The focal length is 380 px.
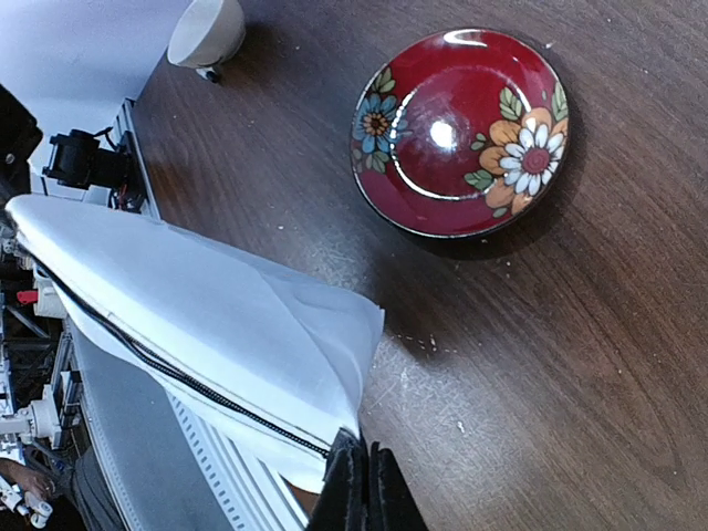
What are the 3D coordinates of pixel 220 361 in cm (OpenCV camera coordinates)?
(-4.0, 2.8, 10.1)

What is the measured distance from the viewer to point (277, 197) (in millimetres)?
339

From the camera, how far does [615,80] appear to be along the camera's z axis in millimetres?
188

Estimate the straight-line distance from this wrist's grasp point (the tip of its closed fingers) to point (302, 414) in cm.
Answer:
2.2

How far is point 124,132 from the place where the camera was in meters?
0.580

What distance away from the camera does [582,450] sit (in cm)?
18.4

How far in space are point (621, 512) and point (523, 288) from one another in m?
0.168

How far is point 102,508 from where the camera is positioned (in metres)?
0.670

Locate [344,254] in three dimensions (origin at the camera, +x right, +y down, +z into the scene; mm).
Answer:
(-12, -6, 293)

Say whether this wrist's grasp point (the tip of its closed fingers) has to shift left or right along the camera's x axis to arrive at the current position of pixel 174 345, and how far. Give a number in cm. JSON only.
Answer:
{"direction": "left", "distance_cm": 5.7}

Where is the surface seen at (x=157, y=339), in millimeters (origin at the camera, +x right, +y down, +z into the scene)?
(-61, 23, 100)

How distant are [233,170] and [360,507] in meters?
0.374

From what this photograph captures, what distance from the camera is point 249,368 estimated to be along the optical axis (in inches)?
3.99

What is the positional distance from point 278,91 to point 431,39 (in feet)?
0.589

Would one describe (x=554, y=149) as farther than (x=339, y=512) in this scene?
Yes

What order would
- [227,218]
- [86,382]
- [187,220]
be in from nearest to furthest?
[227,218] < [187,220] < [86,382]

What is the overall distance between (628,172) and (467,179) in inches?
4.22

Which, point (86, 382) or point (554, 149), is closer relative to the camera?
point (554, 149)

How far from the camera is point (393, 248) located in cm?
27.0

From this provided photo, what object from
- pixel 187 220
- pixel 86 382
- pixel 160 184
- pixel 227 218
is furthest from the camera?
pixel 86 382

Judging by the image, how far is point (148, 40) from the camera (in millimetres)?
564

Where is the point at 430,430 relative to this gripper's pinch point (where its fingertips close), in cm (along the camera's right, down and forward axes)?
(4.8, 6.3, 14.9)

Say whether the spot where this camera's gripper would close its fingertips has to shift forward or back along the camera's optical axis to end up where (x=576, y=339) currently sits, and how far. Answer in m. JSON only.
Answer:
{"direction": "forward", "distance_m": 0.104}

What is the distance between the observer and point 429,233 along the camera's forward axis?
0.234m

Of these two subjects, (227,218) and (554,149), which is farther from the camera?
(227,218)

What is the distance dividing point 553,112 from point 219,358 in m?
0.224

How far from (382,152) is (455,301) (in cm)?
12.1
